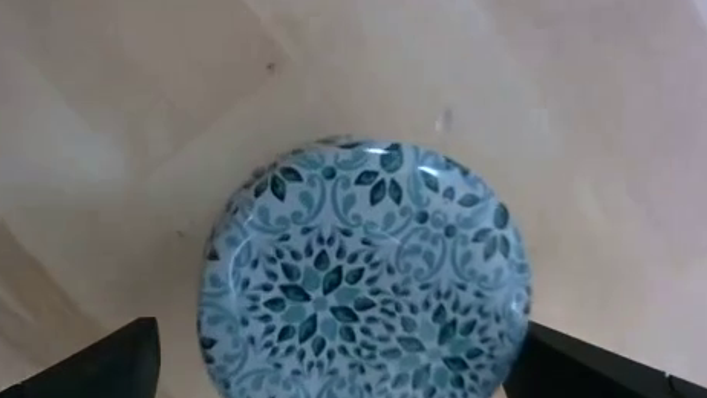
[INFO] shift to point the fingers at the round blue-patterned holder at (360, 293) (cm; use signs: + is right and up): +0.2, +1.9
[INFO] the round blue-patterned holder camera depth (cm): 8.8
